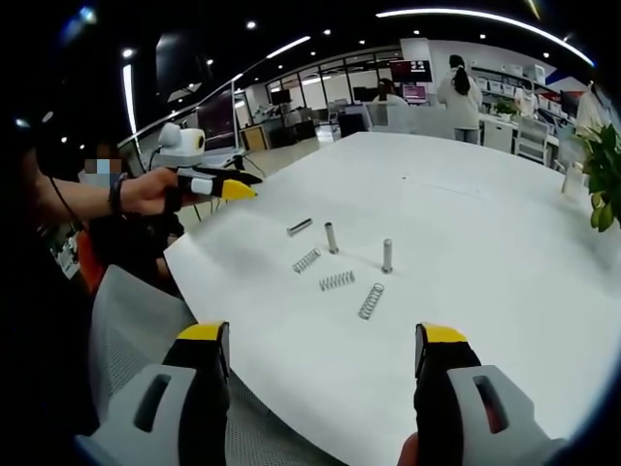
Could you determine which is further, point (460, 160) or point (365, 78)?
point (365, 78)

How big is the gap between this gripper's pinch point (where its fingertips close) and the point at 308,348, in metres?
0.131

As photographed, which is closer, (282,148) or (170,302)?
(170,302)

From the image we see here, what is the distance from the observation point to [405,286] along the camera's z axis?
27.0cm

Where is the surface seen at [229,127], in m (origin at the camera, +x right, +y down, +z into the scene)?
(-0.279, -0.342, 0.533)

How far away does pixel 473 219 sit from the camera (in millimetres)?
340

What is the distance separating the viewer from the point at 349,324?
245 millimetres

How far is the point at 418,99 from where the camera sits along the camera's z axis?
7.593 ft

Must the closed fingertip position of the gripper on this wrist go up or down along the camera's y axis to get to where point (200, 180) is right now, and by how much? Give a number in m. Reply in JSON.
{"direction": "up", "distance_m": 0.142}

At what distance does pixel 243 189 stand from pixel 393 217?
0.292 m

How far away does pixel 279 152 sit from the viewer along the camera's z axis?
13.802 ft

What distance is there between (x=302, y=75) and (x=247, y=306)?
6518mm

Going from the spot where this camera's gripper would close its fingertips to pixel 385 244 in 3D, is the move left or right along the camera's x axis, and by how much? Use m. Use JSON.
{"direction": "right", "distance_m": 0.086}

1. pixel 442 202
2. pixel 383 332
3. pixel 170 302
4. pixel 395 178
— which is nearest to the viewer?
pixel 383 332

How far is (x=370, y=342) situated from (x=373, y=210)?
290mm

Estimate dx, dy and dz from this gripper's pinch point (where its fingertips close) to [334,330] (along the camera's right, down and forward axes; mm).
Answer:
(16, 57, 118)

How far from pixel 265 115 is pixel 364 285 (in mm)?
5719

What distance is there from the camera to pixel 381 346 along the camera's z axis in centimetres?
21.1

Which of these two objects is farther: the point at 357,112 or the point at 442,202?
the point at 357,112

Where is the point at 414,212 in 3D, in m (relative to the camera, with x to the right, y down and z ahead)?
(0.204, -0.053, 0.401)

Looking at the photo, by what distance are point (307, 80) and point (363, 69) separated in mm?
1664

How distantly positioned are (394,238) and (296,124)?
5.194m

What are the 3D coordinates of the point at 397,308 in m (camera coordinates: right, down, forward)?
(0.104, 0.094, 0.247)

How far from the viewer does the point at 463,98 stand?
144.0cm

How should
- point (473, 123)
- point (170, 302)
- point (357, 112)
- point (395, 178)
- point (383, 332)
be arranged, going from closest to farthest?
point (383, 332), point (170, 302), point (395, 178), point (473, 123), point (357, 112)

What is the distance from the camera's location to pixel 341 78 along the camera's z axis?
4551 millimetres

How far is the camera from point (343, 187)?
1.798 ft
